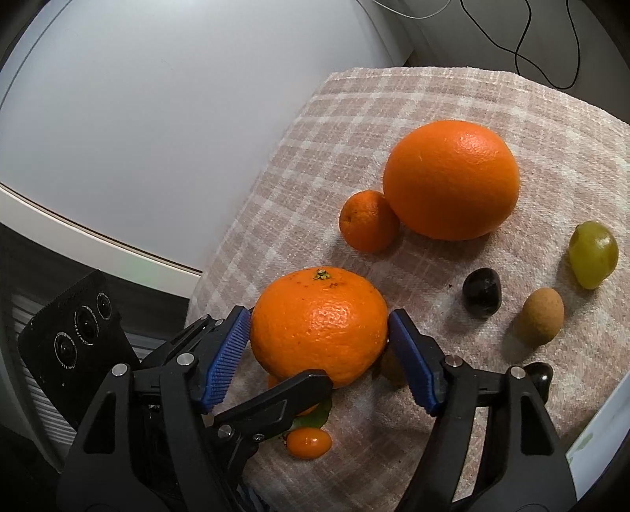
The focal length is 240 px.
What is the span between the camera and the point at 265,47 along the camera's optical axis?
9.17 inches

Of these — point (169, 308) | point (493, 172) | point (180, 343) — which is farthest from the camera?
point (169, 308)

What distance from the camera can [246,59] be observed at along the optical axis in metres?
0.23

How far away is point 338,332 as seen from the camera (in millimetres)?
102

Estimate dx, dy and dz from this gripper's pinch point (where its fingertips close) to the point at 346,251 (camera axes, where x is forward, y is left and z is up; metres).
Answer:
(0.043, -0.020, 0.034)

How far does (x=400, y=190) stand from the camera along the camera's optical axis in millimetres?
114

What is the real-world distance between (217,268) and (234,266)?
3.7 centimetres

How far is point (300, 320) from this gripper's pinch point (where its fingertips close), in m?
0.03

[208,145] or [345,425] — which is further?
[208,145]

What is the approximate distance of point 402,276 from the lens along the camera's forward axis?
14.3 cm

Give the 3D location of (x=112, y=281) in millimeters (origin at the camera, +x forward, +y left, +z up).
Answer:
(226, 260, -42)

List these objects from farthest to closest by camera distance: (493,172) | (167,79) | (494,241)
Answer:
(167,79) → (494,241) → (493,172)

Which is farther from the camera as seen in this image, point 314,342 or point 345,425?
point 345,425

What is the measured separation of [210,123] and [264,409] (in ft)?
0.95

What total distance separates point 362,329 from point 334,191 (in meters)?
0.13

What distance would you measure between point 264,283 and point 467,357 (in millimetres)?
169

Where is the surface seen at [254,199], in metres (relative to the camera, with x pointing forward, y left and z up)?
(0.272, 0.072, 0.057)

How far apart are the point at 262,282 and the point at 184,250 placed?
15.2cm

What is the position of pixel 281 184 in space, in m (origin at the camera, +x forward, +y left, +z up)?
(0.250, 0.037, 0.068)

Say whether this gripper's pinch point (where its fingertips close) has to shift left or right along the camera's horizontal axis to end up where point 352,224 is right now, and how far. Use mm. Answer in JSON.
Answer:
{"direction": "right", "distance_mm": 21}

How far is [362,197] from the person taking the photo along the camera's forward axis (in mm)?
141

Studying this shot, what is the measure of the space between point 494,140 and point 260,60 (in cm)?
29.5

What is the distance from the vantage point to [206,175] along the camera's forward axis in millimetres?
272

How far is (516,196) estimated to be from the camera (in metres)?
0.09

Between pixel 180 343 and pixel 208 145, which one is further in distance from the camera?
pixel 208 145

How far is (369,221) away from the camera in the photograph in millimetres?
136

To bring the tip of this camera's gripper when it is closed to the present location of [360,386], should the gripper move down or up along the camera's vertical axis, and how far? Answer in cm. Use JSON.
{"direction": "down", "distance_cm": 4.8}
